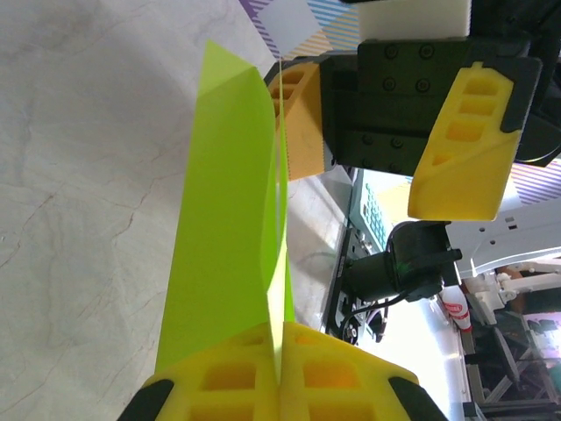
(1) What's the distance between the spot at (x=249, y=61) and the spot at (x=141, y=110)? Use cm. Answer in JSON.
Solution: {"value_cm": 25.9}
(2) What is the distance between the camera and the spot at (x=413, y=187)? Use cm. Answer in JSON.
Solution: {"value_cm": 10.9}
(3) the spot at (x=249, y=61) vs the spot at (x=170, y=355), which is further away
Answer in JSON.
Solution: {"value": "spot at (x=249, y=61)"}
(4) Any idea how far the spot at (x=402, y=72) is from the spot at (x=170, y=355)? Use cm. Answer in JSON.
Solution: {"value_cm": 15.7}
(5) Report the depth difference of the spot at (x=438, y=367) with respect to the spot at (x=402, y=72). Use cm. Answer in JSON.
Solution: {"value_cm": 55.0}
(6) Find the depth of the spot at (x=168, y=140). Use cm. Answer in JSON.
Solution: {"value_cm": 31.3}
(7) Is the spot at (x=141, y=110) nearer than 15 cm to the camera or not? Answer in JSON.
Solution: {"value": false}
